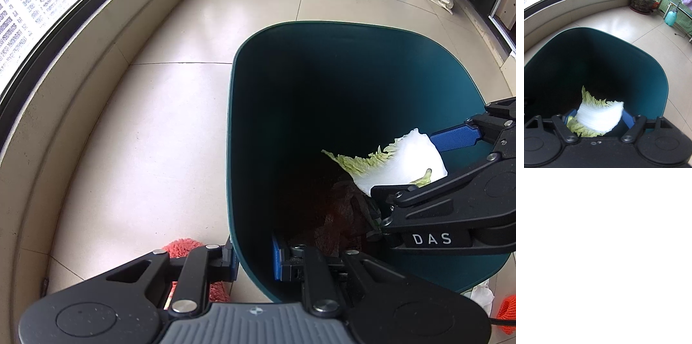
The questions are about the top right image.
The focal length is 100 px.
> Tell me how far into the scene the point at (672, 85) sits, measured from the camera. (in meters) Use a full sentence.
In this image, the depth of the point at (672, 85) is roughly 0.477 meters.
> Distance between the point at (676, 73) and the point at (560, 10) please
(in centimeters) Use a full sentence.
A straight line from the point at (676, 73) to the point at (560, 10) would be 89.1 centimeters long.
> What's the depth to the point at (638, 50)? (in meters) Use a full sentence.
In this image, the depth of the point at (638, 50) is roughly 0.157 meters.
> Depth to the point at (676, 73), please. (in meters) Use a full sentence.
The camera is separated from the point at (676, 73) by 0.525 meters.
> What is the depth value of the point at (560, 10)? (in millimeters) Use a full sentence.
Along the camera's viewing axis, the point at (560, 10) is 434 millimeters out.
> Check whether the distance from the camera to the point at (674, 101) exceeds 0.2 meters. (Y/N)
Y.
